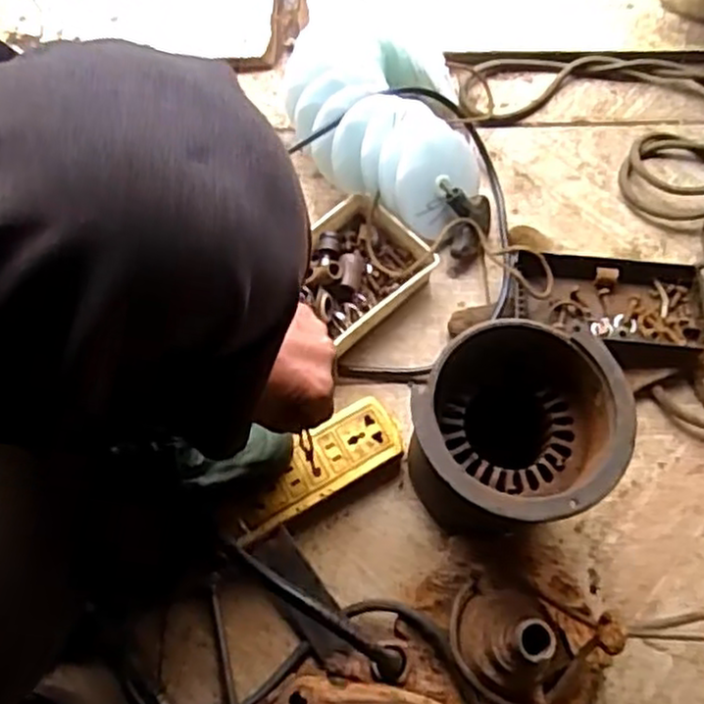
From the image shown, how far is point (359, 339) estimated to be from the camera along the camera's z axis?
27.97 inches

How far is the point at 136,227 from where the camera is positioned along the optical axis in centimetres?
19.1

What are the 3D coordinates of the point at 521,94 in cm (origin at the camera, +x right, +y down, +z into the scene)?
(20.0, -31.2, 83.8)

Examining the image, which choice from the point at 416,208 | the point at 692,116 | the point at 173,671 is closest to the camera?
the point at 173,671

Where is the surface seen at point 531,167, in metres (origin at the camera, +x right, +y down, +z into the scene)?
(0.201, -0.214, 0.803)

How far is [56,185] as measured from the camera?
18.9cm

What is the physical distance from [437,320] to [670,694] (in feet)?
1.19

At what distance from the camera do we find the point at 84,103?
0.19m

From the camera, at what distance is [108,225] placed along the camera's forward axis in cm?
19.0

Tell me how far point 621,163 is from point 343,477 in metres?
0.47

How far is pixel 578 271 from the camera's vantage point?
73.0 cm

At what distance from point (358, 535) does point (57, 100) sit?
1.745 feet

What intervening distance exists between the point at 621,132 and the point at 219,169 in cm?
73.4

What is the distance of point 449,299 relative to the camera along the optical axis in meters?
0.74

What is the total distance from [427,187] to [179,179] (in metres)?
0.56

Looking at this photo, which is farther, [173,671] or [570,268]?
[570,268]

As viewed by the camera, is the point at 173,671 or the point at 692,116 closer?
the point at 173,671

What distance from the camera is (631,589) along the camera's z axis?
0.66 m

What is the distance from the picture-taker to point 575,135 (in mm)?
818

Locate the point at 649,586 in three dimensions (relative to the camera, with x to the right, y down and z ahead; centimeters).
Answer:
(25.1, 19.1, 66.3)

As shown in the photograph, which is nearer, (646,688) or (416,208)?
(646,688)

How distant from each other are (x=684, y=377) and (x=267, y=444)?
0.40 m

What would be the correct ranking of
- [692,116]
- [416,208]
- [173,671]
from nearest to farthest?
[173,671], [416,208], [692,116]
